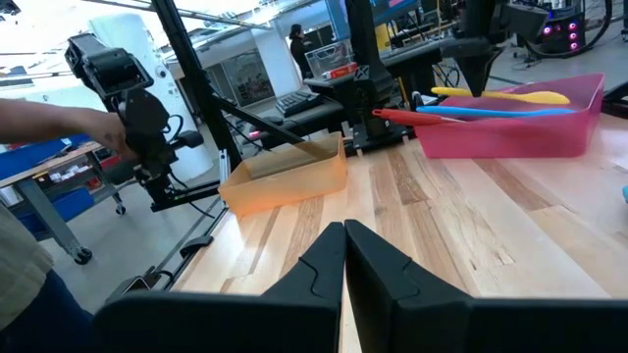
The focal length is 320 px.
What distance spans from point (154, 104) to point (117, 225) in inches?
161.40

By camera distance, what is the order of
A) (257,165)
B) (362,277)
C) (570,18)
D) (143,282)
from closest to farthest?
(362,277), (143,282), (257,165), (570,18)

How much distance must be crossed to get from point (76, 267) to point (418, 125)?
3.695 m

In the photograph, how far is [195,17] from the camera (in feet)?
15.948

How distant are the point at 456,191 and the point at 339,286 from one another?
1.498ft

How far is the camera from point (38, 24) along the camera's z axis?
4076 millimetres

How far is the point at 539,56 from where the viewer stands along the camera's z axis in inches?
176.62

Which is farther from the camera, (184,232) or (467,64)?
(184,232)

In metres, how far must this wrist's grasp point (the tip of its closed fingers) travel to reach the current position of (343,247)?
0.028

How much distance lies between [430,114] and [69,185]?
4.511 metres

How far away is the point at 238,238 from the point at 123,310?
554mm

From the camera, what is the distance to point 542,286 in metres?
0.279

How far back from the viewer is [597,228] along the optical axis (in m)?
0.318

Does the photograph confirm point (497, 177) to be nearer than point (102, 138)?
Yes

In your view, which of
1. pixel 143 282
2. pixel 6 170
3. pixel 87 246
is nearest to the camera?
pixel 143 282

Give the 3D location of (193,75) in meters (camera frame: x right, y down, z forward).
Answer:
(-0.280, -0.237, 0.735)

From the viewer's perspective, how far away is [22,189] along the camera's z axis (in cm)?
290.0

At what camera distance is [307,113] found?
3.766ft

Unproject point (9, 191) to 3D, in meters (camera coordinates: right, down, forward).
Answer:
(-2.978, 0.135, 3.072)

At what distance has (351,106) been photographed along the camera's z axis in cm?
105.5

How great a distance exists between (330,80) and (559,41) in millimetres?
4767

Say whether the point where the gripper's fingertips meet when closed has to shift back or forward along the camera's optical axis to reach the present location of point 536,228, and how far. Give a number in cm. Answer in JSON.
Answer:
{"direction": "forward", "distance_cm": 23.6}

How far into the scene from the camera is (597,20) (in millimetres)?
4457

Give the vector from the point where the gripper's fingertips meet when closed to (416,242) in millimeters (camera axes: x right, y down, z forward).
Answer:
(116, 62, 284)

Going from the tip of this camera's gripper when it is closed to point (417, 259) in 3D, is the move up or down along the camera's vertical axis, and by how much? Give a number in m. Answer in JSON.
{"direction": "down", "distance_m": 0.075}

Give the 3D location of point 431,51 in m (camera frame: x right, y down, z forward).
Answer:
(0.402, -0.435, 1.087)
